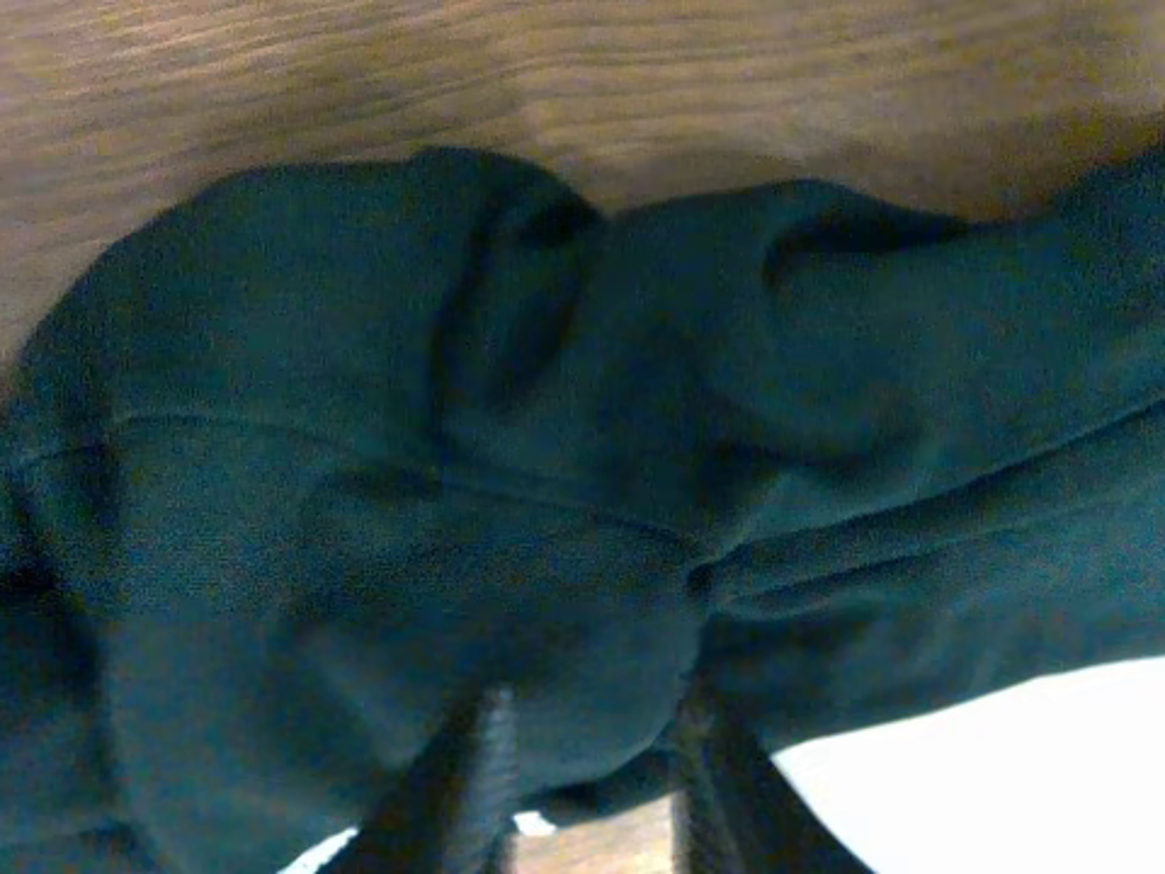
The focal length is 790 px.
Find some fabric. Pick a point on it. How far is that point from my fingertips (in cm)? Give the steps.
Where the fingertips would meet: at (592, 717), depth ≈ 9.5 cm
Fabric: at (442, 435), depth ≈ 20.1 cm
Forward = object depth - fingertip depth = 20.1 - 9.5 = 10.6 cm
Right of the fingertips ≈ -3.9 cm
Down from the fingertips ≈ -3.5 cm
Total distance = sqrt(forward^2 + right^2 + down^2) = sqrt(10.6^2 + (-3.9)^2 + (-3.5)^2) = 11.8 cm
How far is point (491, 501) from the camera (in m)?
0.205
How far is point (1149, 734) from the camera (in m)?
0.292
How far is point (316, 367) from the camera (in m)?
0.191
